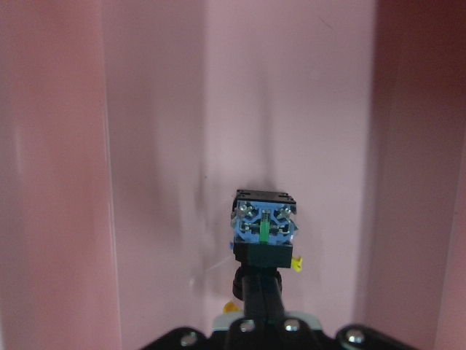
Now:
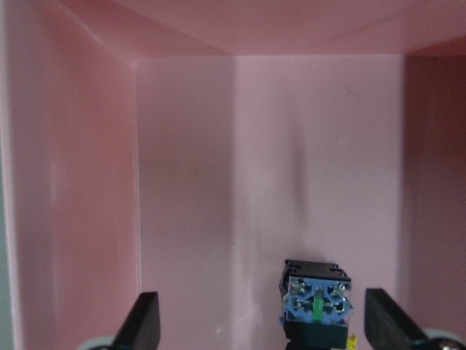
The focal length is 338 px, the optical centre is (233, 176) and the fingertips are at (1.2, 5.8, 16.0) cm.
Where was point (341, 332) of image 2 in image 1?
[286, 252]
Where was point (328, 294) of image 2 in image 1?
[275, 217]
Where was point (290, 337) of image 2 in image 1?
[239, 259]
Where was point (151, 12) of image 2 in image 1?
out of view
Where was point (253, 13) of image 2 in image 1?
out of view
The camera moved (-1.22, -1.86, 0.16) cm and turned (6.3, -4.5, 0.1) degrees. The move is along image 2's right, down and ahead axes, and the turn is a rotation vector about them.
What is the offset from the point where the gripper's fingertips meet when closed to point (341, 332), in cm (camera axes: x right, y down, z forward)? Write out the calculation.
In image 1: (286, 252)
Lens distortion: small
Corrected for the turn = (286, 252) rotated by (-6.3, 4.5, -0.1) degrees = (316, 294)
Parallax in y = 294 - 332 = -38 px
Pixels from centre = 294 - 176 = 118 px
Depth = (focal length * move down - pixels from centre * move ahead) / parallax = (338 * (-1.86) - 118 * 0.16) / (-38) = (-628.68 - 18.88) / (-38) = -647.56 / (-38) = 17.0 cm
Right of the camera = (x - centre x) * depth / focal length = (341 - 233) * 17.0 / 338 = 5.4 cm
Down from the camera = (y - centre y) * depth / focal length = (332 - 176) * 17.0 / 338 = 7.8 cm
Offset = (right, down, depth) - fingertips = (5.4, 7.8, 17.0) - (1.2, 5.8, 16.0) = (4.2, 2.0, 1.0) cm
Would the fingertips close on that exact spot? no
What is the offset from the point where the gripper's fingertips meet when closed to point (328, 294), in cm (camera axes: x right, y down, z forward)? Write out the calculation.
In image 1: (275, 217)
Lens distortion: small
Corrected for the turn = (275, 217) rotated by (-6.3, 4.5, -0.1) degrees = (304, 256)
Parallax in y = 256 - 294 = -38 px
Pixels from centre = 256 - 176 = 80 px
Depth = (focal length * move down - pixels from centre * move ahead) / parallax = (338 * (-1.86) - 80 * 0.16) / (-38) = (-628.68 - 12.8) / (-38) = -641.48 / (-38) = 16.9 cm
Right of the camera = (x - centre x) * depth / focal length = (328 - 233) * 16.9 / 338 = 4.7 cm
Down from the camera = (y - centre y) * depth / focal length = (294 - 176) * 16.9 / 338 = 5.9 cm
Offset = (right, down, depth) - fingertips = (4.7, 5.9, 16.9) - (1.2, 5.8, 16.0) = (3.5, 0.1, 0.9) cm
Would the fingertips close on that exact spot? maybe
